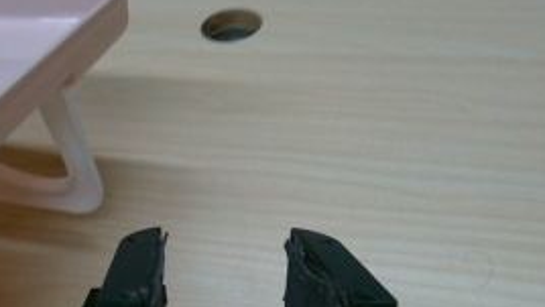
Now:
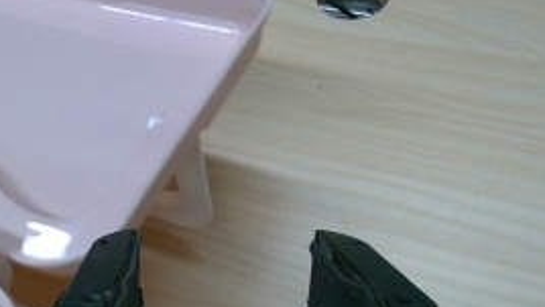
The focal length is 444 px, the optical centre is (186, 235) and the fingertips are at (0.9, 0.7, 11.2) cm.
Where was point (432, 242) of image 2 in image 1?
[319, 201]
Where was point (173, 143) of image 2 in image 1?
[23, 72]
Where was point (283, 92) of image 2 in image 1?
[174, 101]
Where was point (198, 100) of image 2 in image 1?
[49, 45]
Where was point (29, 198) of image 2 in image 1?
out of view
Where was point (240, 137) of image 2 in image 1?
[136, 139]
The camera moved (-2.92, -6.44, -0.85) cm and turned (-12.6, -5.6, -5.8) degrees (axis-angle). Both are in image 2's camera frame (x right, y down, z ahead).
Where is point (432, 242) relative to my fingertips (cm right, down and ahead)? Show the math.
In image 1: (319, 201)
Lens distortion: small
Without the rotation = (319, 201) rotated by (12.6, 5.6, 5.8) degrees = (383, 114)
Parallax in y = 114 − 242 = -128 px
Pixels from centre = 114 − 235 = -121 px
Depth = (focal length × move down − pixels from centre × move ahead) ÷ parallax = (444 × (-6.44) − (-121) × (-0.85)) ÷ (-128) = (-2859.36 − 102.85) ÷ (-128) = -2962.21 ÷ (-128) = 23.1 cm
Right of the camera = (x − centre x) × depth ÷ focal length = (432 − 186) × 23.1 ÷ 444 = 12.8 cm
Down from the camera = (y − centre y) × depth ÷ focal length = (242 − 235) × 23.1 ÷ 444 = 0.4 cm
From the fingertips = (right, down, depth) − fingertips = (12.8, 0.4, 23.1) − (0.9, 0.7, 11.2) = (11.9, -0.3, 11.9) cm
Between the fingers? no
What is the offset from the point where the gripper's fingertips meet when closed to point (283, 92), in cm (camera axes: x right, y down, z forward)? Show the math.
In image 1: (174, 101)
Lens distortion: small
Without the rotation = (174, 101) rotated by (12.6, 5.6, 5.8) degrees = (239, -14)
Parallax in y = -14 − 92 = -106 px
Pixels from centre = -14 − 235 = -249 px
Depth = (focal length × move down − pixels from centre × move ahead) ÷ parallax = (444 × (-6.44) − (-249) × (-0.85)) ÷ (-106) = (-2859.36 − 211.65) ÷ (-106) = -3071.01 ÷ (-106) = 29.0 cm
Right of the camera = (x − centre x) × depth ÷ focal length = (283 − 186) × 29.0 ÷ 444 = 6.3 cm
Down from the camera = (y − centre y) × depth ÷ focal length = (92 − 235) × 29.0 ÷ 444 = -9.3 cm
From the fingertips = (right, down, depth) − fingertips = (6.3, -9.3, 29.0) − (0.9, 0.7, 11.2) = (5.4, -10.0, 17.8) cm
Between the fingers? no
